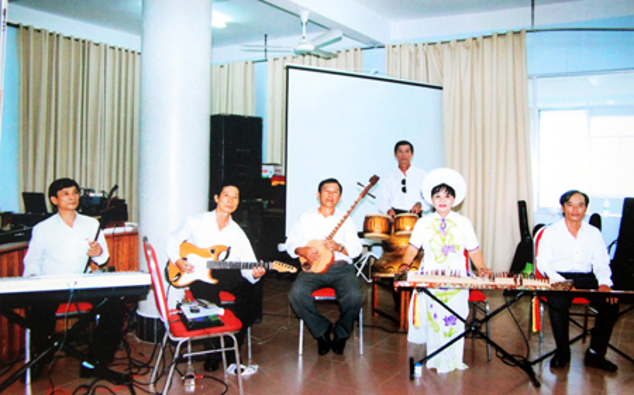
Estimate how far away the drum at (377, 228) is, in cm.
428.7
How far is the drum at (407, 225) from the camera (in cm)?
426.6
